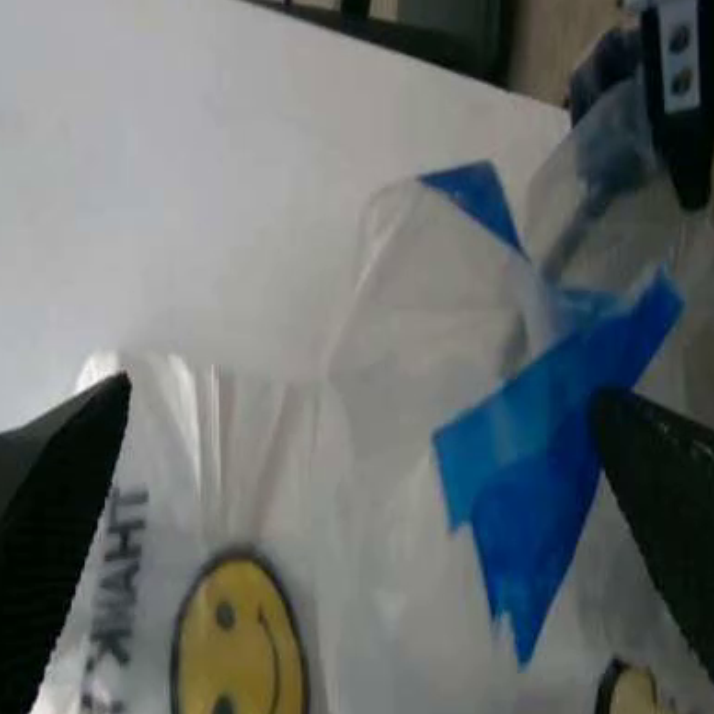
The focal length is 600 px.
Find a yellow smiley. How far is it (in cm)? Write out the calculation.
Position in the image: (240, 668)
Edge pixels: (172, 669), (306, 669)
Span in pixels = 306 − 172 = 134 px
Physical span ≈ 8.5 cm
Distance = focal length × physical span ÷ span in pixels = 600 × 8.5 ÷ 134 = 38.1 cm
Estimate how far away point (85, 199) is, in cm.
49.2
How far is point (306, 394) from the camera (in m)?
0.44
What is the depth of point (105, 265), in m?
0.47
